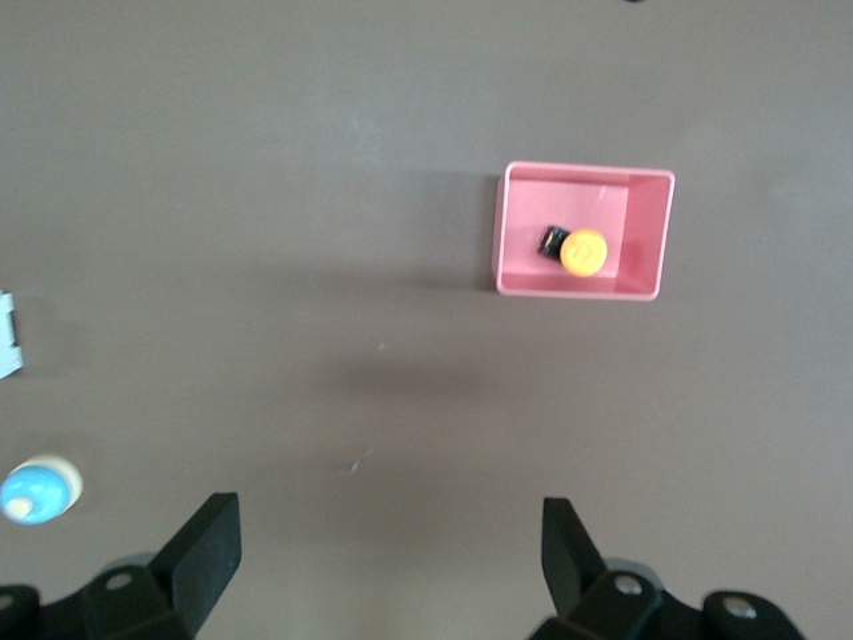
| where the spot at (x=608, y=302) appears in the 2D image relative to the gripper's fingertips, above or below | Above |
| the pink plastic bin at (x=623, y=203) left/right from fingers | 20.3 centimetres to the right |
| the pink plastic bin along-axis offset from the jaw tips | 35.5 centimetres |
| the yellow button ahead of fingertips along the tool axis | 27.6 centimetres |
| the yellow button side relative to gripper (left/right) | Right |
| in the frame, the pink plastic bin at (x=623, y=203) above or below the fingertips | Above |
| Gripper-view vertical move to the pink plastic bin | Up |
